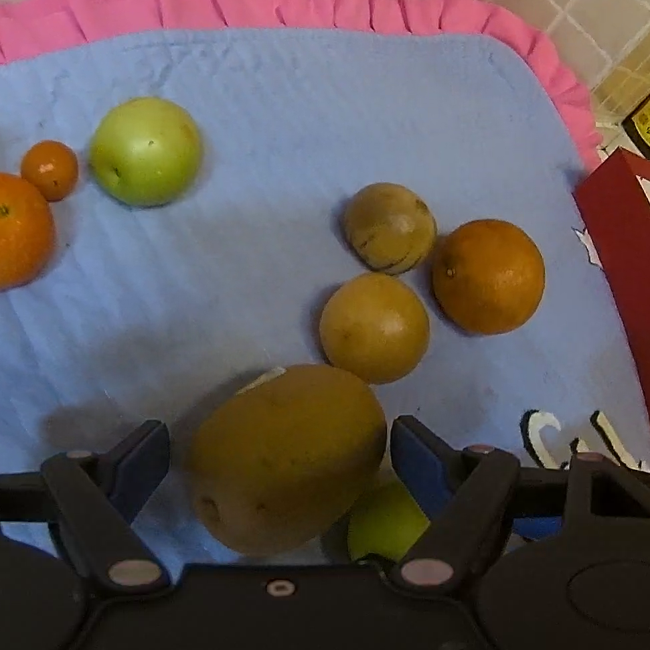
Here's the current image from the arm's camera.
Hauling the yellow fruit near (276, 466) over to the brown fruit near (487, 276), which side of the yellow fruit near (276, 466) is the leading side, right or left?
right
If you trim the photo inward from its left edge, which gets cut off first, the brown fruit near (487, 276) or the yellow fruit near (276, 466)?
the yellow fruit
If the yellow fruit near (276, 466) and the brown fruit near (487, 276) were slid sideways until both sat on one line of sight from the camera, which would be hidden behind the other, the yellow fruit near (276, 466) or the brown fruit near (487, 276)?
the brown fruit
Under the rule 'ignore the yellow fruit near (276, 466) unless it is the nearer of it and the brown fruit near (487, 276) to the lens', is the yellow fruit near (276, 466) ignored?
no
